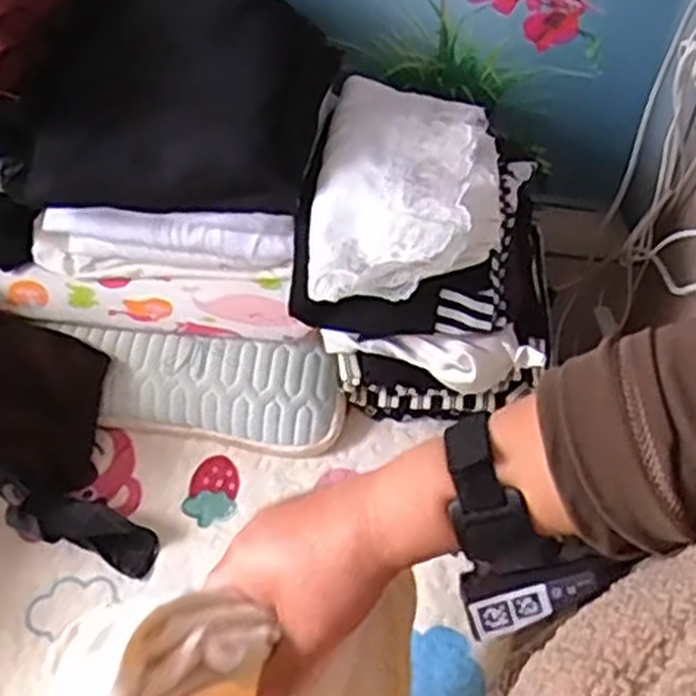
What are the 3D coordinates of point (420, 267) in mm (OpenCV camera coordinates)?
(72, -79, 831)

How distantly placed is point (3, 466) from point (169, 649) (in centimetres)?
61.2

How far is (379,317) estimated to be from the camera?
907 millimetres

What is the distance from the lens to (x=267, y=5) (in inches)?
34.43

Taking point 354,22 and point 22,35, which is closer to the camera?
point 22,35

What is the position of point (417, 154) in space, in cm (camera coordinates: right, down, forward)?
(7.4, -20.6, 88.9)

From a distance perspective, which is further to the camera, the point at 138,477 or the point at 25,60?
the point at 138,477

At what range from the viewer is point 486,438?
38.9 centimetres

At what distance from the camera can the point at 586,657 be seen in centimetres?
33.1

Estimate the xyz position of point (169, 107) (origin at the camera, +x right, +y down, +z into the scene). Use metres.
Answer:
(-0.180, -0.242, 0.848)

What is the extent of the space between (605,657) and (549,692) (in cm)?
3.3

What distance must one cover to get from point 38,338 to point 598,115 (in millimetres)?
738

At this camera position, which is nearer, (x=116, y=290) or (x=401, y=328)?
(x=401, y=328)

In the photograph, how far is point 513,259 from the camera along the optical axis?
3.009 feet

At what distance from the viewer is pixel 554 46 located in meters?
0.971

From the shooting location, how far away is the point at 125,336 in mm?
1038

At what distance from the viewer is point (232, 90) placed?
0.844 m

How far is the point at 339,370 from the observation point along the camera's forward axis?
38.77 inches

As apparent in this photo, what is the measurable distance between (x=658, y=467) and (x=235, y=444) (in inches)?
29.20

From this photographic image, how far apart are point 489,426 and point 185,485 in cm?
69.0

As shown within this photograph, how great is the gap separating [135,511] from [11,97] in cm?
47.4
